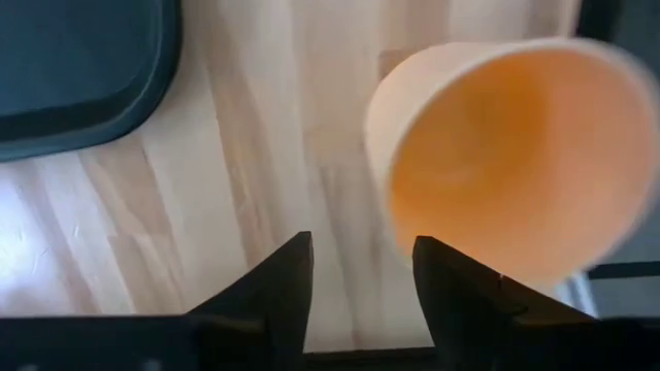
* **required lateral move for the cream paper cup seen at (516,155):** Right.
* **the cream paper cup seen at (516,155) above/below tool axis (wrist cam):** Up: 0.007 meters.
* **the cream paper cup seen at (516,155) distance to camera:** 0.198 meters.
